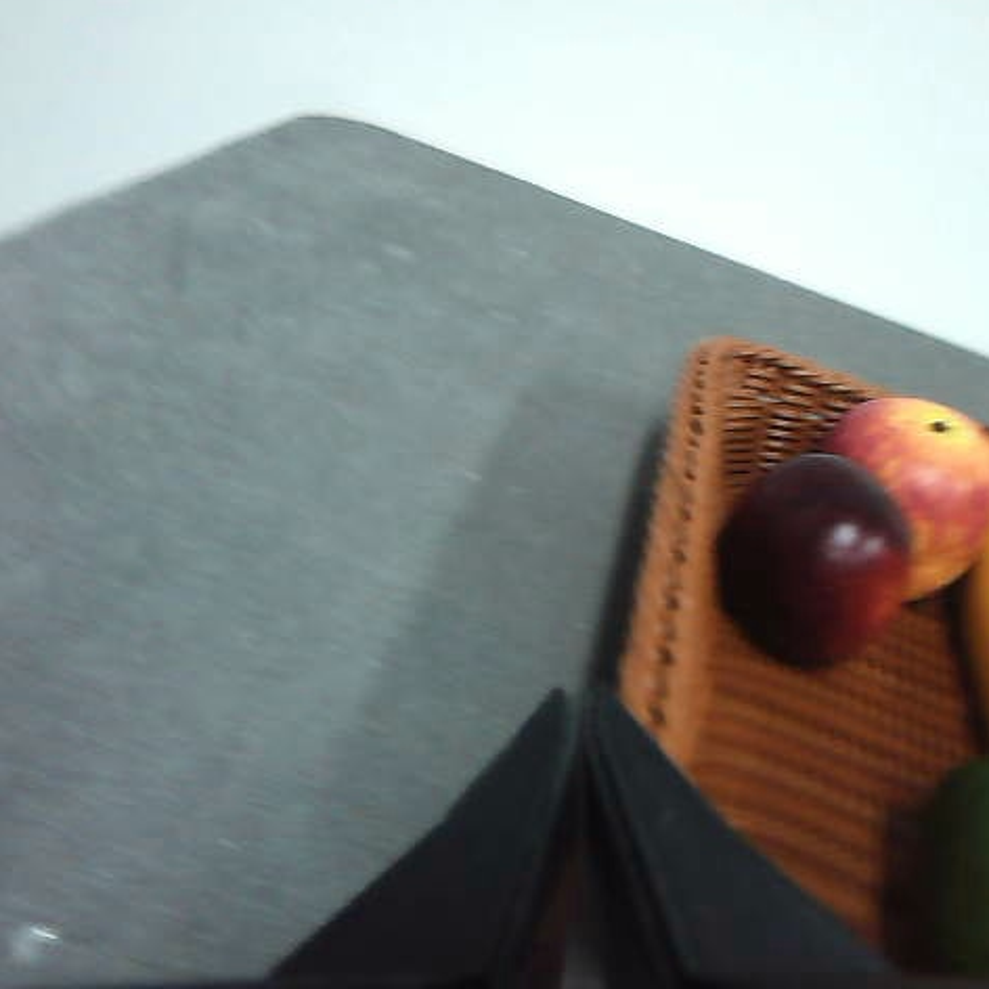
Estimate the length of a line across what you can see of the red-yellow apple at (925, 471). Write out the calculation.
Actual span ~ 6.9 cm
Endpoints: (886, 397), (973, 562)
Apparent span = sqrt((973 - 886)**2 + (562 - 397)**2) = 187 px
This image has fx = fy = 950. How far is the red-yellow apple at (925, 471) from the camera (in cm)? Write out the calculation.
Distance = focal length * actual span / apparent span = 950 * 6.9 / 187 = 35.1 cm
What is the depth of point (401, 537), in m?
0.323
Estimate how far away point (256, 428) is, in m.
0.346
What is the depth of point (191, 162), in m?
0.521
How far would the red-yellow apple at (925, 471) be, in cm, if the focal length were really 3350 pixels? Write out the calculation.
Distance = focal length * actual span / apparent span = 3350 * 6.9 / 187 = 123.6 cm
